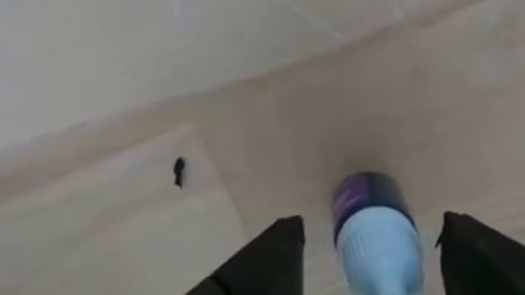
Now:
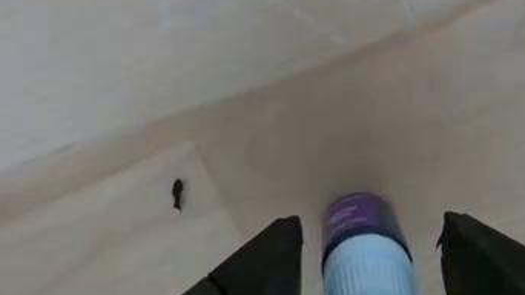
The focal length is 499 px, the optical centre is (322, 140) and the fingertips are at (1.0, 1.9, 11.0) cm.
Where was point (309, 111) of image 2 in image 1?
[306, 98]
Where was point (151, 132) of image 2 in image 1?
[155, 114]
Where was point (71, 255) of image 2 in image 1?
[78, 226]
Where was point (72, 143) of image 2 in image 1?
[83, 121]
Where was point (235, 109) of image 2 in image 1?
[236, 95]
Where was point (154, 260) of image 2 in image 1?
[155, 233]
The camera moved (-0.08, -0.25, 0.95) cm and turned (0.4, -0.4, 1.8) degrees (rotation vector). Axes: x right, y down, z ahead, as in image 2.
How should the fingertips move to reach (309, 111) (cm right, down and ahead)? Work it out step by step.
Match in image 1: (306, 98)
Lens distortion: small
With the camera's turn undone = (306, 98) rotated by (-0.4, 0.4, -1.8) degrees = (308, 102)
Disparity in y = 102 - 111 = -9 px, too small to triangulate
Depth by eye: about 11.1 cm
Right of the camera = (x - centre x) * depth / focal length = (309 - 322) * 11.1 / 499 = -0.3 cm
Down from the camera = (y - centre y) * depth / focal length = (111 - 140) * 11.1 / 499 = -0.6 cm
From the fingertips = (right, down, depth) - fingertips = (-0.3, -0.6, 11.1) - (1.0, 1.9, 11.0) = (-1.3, -2.5, 0.1) cm
Would the fingertips close on that exact spot? no
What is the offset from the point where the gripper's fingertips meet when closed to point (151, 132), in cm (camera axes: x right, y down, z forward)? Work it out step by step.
Match in image 1: (155, 114)
Lens distortion: small
With the camera's turn undone = (155, 114) rotated by (-0.4, 0.4, -1.8) degrees = (158, 123)
Disparity in y = 123 - 132 = -9 px, too small to triangulate
Depth by eye: about 11.1 cm
Right of the camera = (x - centre x) * depth / focal length = (151 - 322) * 11.1 / 499 = -3.8 cm
Down from the camera = (y - centre y) * depth / focal length = (132 - 140) * 11.1 / 499 = -0.2 cm
From the fingertips = (right, down, depth) - fingertips = (-3.8, -0.2, 11.1) - (1.0, 1.9, 11.0) = (-4.8, -2.1, 0.1) cm
Would the fingertips close on that exact spot? no
